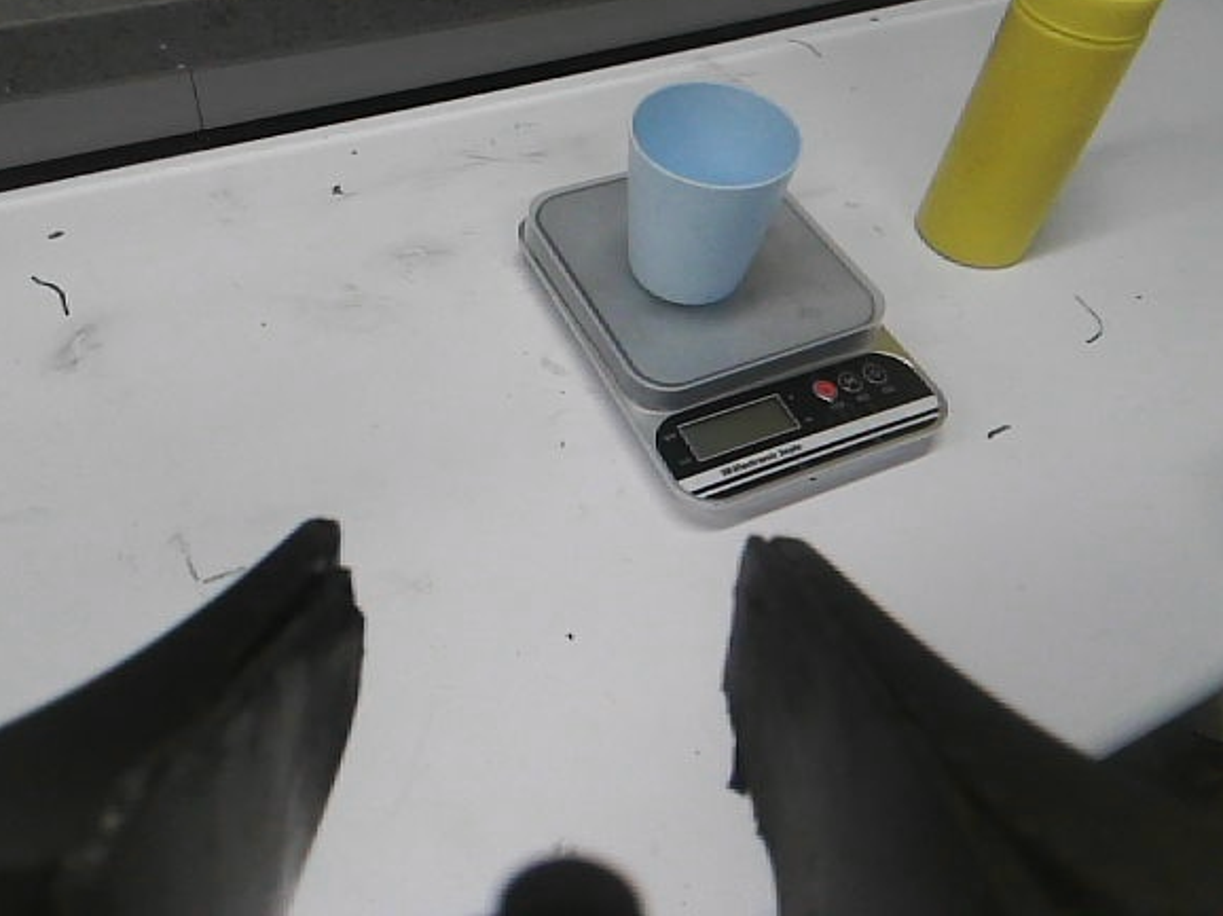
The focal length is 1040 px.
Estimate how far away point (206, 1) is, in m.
0.54
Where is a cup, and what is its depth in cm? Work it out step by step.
Position in the image: (714, 144)
Opposite edges: (715, 83), (715, 301)
Size in the image = 301 - 83 = 218 px
Physical size: about 9.9 cm
Distance = focal length * physical size / size in the image = 1040 * 9.9 / 218 = 47.2 cm
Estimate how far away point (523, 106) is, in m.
0.66
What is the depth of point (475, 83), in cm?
66.8
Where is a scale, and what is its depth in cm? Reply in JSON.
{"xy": [769, 396], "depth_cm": 48.2}
